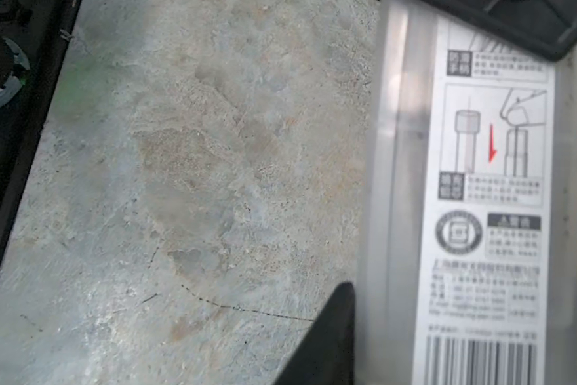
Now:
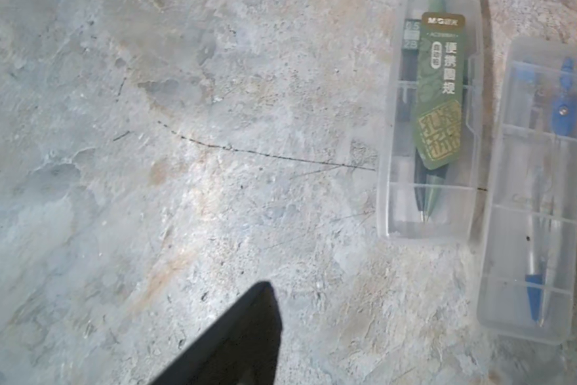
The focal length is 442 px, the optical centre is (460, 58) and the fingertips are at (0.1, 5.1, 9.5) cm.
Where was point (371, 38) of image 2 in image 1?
[355, 215]
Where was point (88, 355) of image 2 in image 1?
out of view
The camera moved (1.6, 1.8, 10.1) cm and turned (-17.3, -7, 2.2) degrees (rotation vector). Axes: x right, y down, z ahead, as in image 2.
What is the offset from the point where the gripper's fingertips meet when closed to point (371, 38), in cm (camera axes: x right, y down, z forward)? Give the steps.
In image 1: (355, 215)
Lens distortion: small
Corrected for the turn = (355, 215) rotated by (17.3, 7, -2.2) degrees = (419, 76)
Parallax in x = 419 - 371 = 48 px
Pixels from centre = 419 - 460 = -41 px
Depth = (focal length * move right - pixels from centre * move ahead) / parallax = (442 * 1.6 - (-41) * 10.1) / 48 = (707.2 - (-414.1)) / 48 = 1121.3 / 48 = 23.4 cm
Right of the camera = (x - centre x) * depth / focal length = (371 - 460) * 23.4 / 442 = -4.7 cm
Down from the camera = (y - centre y) * depth / focal length = (38 - 58) * 23.4 / 442 = -1.1 cm
Offset = (right, down, depth) - fingertips = (-4.7, -1.1, 23.4) - (0.1, 5.1, 9.5) = (-4.8, -6.2, 13.9) cm
Between the fingers? no
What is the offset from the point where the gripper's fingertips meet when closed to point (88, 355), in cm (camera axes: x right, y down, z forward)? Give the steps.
In image 1: out of view, so can't triangulate
Depth ≈ 18.0 cm
Right of the camera ≈ -15.3 cm
Down from the camera ≈ 11.3 cm
Offset = (right, down, depth) - fingertips = (-15.3, 11.3, 18.0) - (0.1, 5.1, 9.5) = (-15.4, 6.2, 8.5) cm
Between the fingers? no
